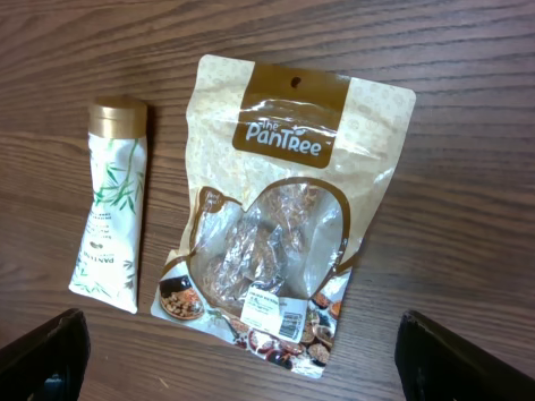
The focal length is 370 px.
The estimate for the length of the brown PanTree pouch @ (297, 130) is 22.6 cm.
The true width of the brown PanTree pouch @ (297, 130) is 14.0 cm.
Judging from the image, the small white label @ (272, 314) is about 4.7 cm long.
